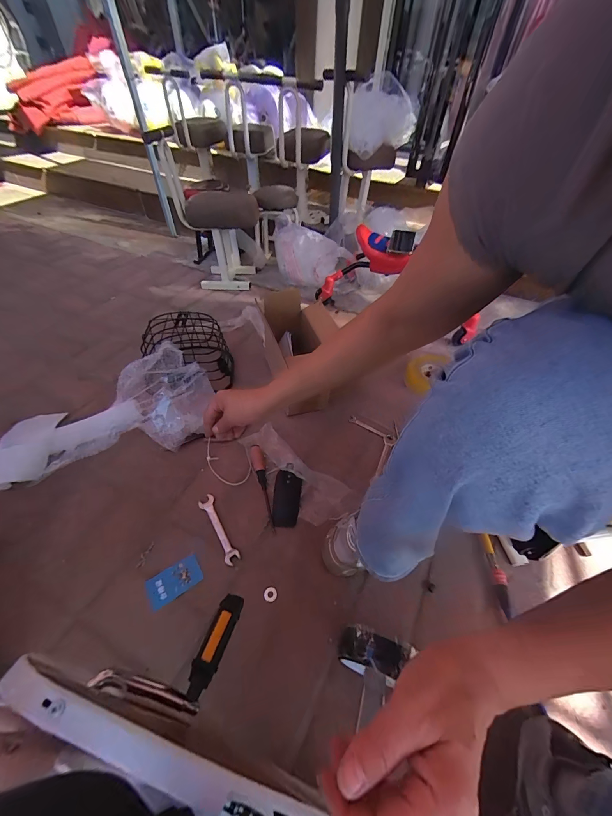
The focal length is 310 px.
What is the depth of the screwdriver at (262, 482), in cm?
66.4
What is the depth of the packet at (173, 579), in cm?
55.1
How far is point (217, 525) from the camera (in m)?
0.60
